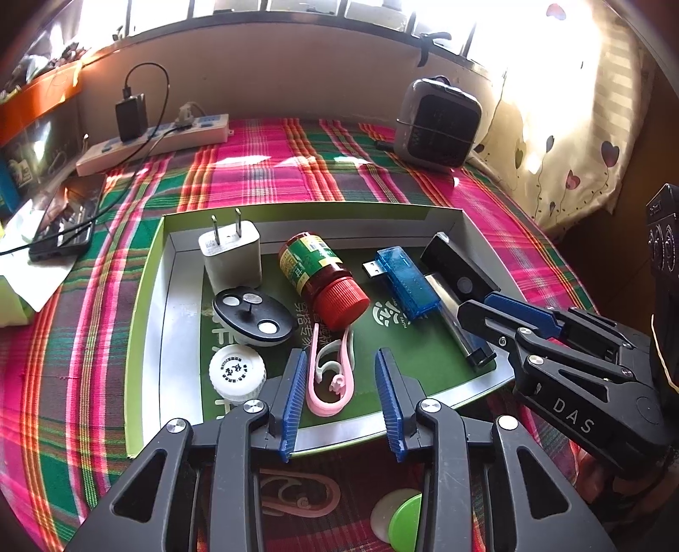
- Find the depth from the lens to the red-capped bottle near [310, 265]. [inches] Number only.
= 5.6
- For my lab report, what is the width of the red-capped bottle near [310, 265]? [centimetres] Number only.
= 3.0
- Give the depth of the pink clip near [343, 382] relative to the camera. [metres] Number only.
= 0.118
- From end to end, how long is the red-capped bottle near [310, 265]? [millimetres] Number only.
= 61
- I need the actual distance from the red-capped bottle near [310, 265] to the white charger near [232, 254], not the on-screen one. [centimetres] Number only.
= 4.3
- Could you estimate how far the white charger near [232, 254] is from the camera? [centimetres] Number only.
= 12.8
